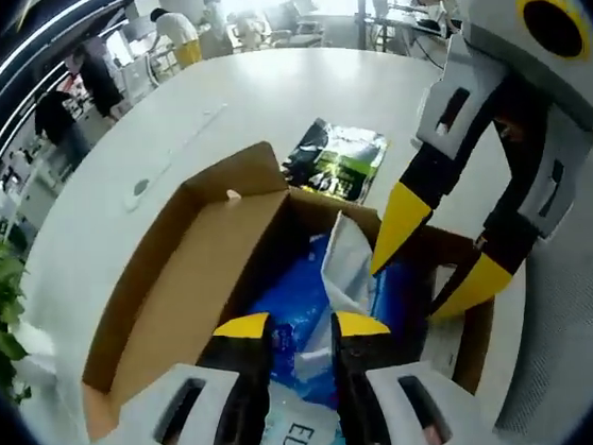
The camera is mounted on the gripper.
* **depth gap the surface at (238, 171) vs the surface at (405, 276) (cm):** 4.5
* **the surface at (455, 126) depth estimate (cm):** 7.2
* **point-to-point distance the surface at (186, 219)–the surface at (405, 276) (cm):** 23.6
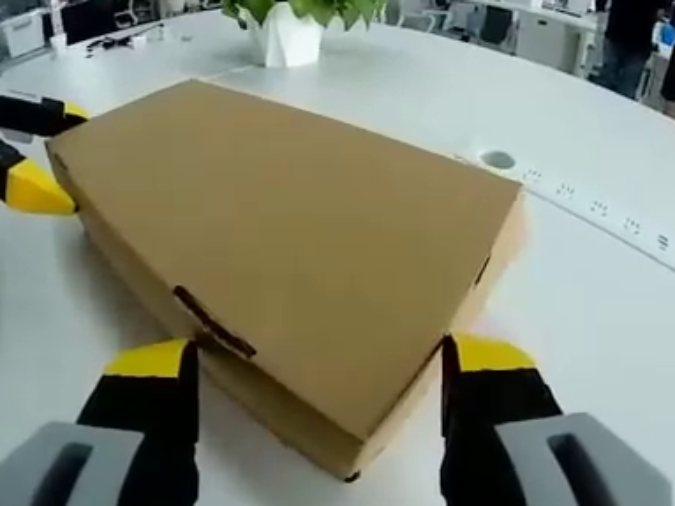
* **depth gap the surface at (557, 52) vs the surface at (409, 120) (cm):** 172.8
* **the power strip @ (615, 231) depth estimate (cm):** 28.6
* **point-to-point distance the surface at (436, 92)–the power strip @ (615, 231) (cm):** 36.3
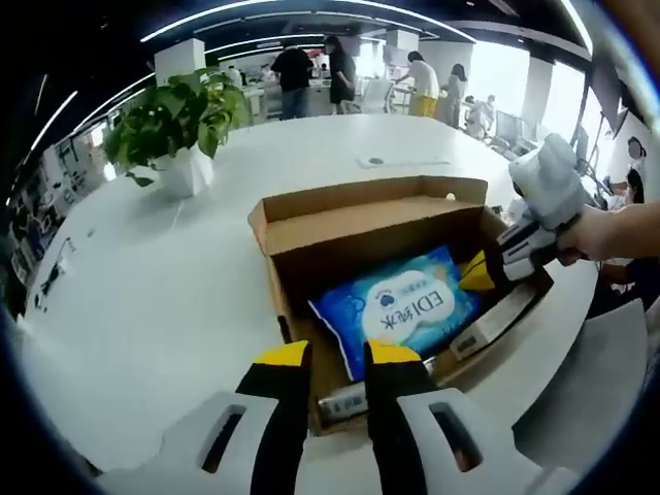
* **depth gap the potted plant @ (174, 134) vs the surface at (221, 368) (cm):** 10.7
* **the brown cardboard shoe box @ (299, 233) depth estimate (cm):** 24.2
* **point-to-point distance the brown cardboard shoe box @ (299, 233)–the surface at (171, 226) (cm):** 32.6
